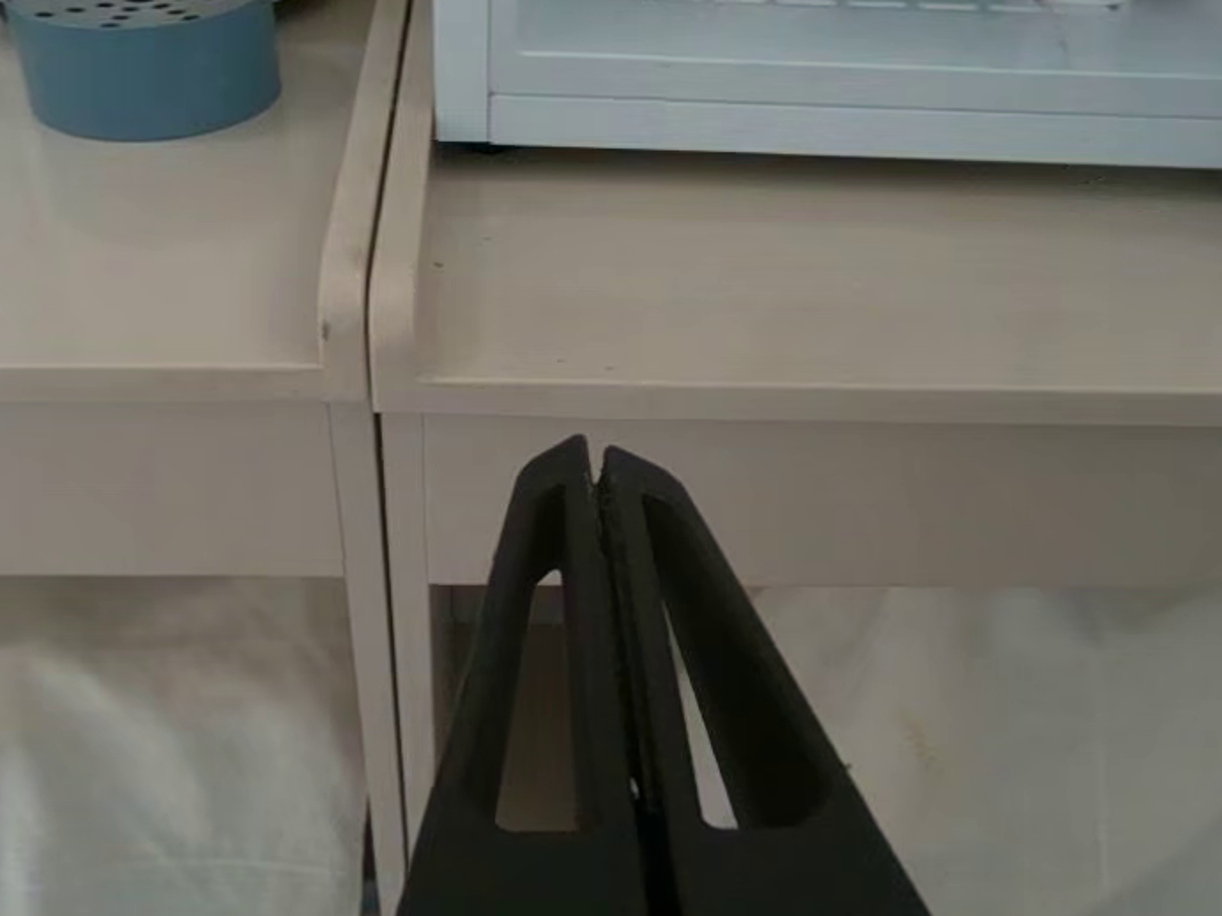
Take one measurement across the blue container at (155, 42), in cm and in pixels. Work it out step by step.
True size ≈ 11.0 cm
Opposite edges: (20, 55), (275, 31)
Size in the image = √((275 - 20)² + (55 - 31)²) = 256 px
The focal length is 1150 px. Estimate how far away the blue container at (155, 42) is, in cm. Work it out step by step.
Depth = focal length · true size / size in the image = 1150 · 11.0 / 256 = 49.4 cm
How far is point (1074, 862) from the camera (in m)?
0.683
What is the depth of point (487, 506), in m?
0.413
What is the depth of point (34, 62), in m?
0.497
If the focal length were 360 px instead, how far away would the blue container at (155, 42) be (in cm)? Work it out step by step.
Depth = focal length · true size / size in the image = 360 · 11.0 / 256 = 15.5 cm
